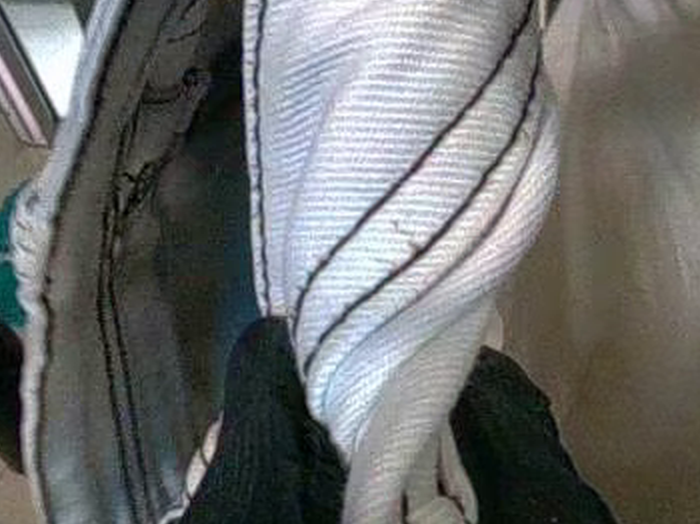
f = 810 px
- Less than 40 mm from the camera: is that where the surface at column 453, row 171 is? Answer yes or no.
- No
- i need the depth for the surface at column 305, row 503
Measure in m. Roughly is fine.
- 0.06 m
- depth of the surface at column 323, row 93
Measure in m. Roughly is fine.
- 0.08 m
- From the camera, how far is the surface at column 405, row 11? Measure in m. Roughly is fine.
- 0.07 m
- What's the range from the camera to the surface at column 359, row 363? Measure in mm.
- 68 mm
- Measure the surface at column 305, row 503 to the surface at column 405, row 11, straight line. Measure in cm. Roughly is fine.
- 4 cm
